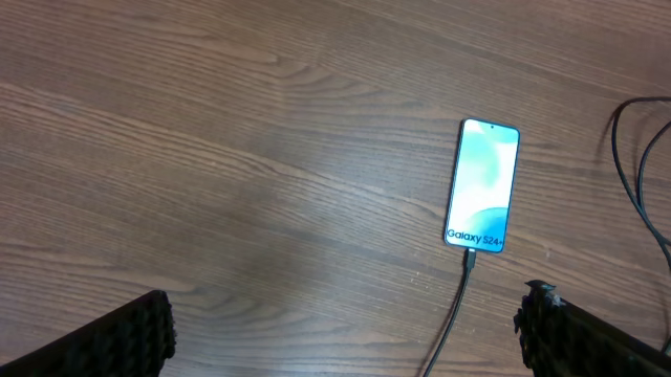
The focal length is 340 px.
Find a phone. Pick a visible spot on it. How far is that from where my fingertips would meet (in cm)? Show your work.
Where the fingertips would meet: pixel (332, 309), depth ≈ 9.5 cm
Phone: pixel (478, 211), depth ≈ 41.2 cm
Forward = object depth - fingertip depth = 41.2 - 9.5 = 31.7 cm
Right of the fingertips ≈ 17.3 cm
Down from the fingertips ≈ -0.7 cm
Straight-line distance = √(forward² + right² + down²) = √(31.7² + 17.3² + (-0.7)²) = 36.1 cm
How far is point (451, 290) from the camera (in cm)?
41.2
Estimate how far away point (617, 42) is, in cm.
45.6
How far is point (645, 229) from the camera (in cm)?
44.3
